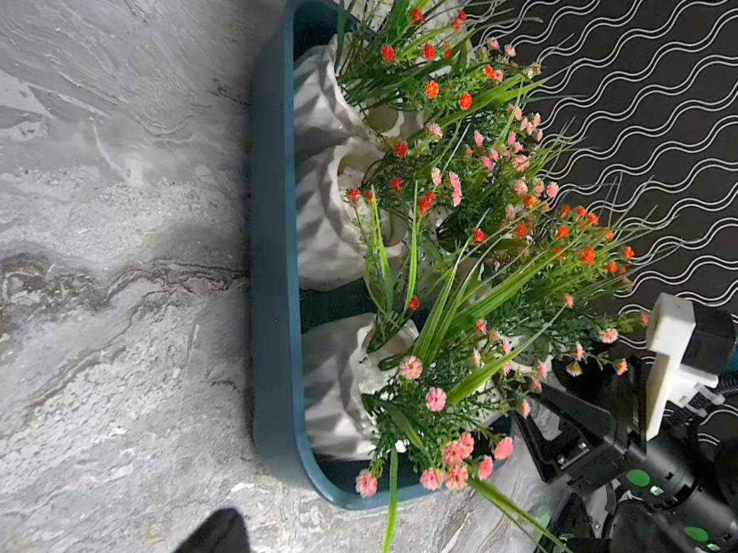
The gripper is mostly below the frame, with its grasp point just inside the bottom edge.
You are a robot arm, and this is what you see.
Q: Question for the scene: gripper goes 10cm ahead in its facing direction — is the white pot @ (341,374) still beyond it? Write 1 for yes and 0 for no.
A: 1
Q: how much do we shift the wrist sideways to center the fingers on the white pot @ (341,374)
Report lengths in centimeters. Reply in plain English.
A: Relative to the jaws, the side-to-side position of the white pot @ (341,374) is 5.5cm left.
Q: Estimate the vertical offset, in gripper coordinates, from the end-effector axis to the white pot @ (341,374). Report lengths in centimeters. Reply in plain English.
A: For the arm to point straight at the white pot @ (341,374), its up/down shift in the end effector's frame is 9.6cm down.
